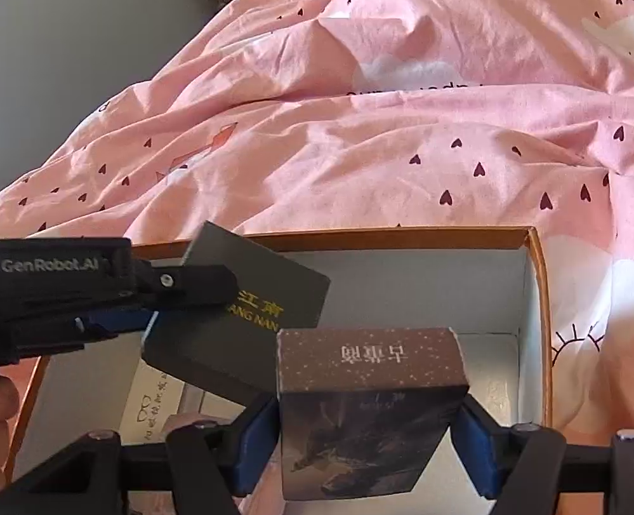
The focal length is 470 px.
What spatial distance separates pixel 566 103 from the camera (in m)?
0.39

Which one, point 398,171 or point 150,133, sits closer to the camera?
point 398,171

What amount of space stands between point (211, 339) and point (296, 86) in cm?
47.0

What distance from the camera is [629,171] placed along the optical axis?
340 millimetres

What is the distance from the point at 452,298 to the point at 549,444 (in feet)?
0.71

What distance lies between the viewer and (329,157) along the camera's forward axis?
17.00 inches

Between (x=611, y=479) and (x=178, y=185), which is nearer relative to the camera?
(x=611, y=479)

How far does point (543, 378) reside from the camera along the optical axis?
19.2cm

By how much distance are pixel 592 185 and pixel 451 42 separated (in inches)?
9.98

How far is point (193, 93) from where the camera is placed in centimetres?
61.5

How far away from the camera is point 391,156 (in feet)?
1.36

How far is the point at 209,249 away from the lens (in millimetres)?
207

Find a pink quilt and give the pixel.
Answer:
[629,149]

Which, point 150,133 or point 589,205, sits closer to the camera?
point 589,205

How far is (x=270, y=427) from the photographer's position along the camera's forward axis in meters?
0.11

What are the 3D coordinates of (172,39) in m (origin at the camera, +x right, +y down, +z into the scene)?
(-0.620, -0.911, 1.786)

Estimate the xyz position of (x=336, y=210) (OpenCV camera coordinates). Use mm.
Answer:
(16, -38, 386)

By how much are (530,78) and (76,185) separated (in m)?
0.56
